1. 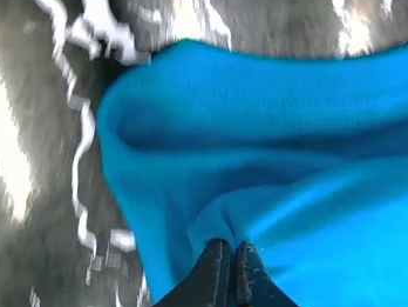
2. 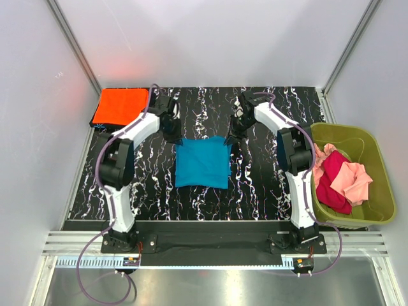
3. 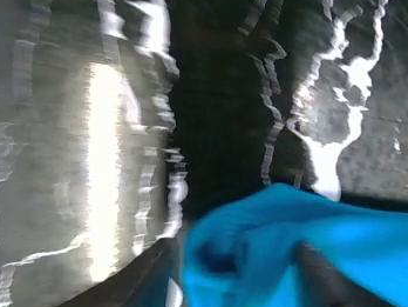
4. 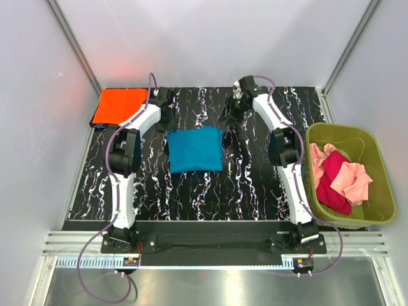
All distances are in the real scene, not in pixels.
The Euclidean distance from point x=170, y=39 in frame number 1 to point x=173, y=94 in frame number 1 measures 0.018m.
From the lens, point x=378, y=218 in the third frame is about 0.151m away.
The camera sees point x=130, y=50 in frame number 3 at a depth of 0.147m.
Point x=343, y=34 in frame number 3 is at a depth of 0.142m.
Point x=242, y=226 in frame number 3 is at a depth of 0.155m.
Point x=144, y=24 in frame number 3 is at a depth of 0.144m.
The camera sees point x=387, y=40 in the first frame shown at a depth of 0.172m.
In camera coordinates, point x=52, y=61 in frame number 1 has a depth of 0.150m.
